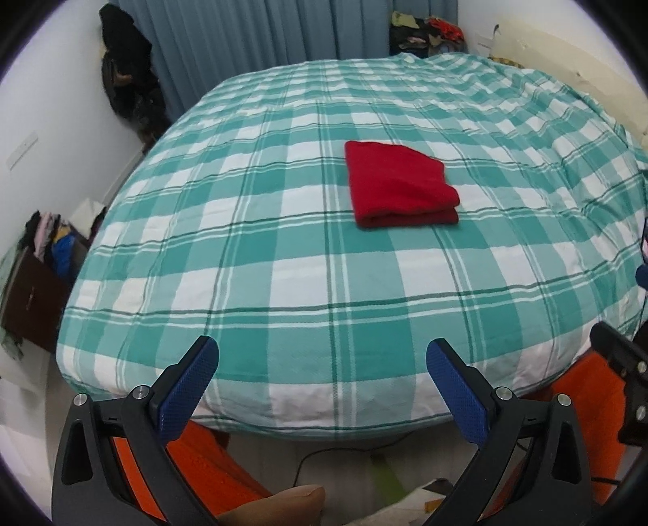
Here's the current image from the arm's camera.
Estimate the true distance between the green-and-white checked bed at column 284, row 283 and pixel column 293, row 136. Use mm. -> ~424 mm.
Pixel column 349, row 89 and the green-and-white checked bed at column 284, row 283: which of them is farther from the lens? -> Pixel column 349, row 89.
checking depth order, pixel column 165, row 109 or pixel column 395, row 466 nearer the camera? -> Pixel column 395, row 466.
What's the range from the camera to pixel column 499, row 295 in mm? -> ~288 mm.
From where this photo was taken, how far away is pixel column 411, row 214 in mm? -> ~362 mm.
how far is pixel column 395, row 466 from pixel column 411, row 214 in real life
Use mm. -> ~680 mm.
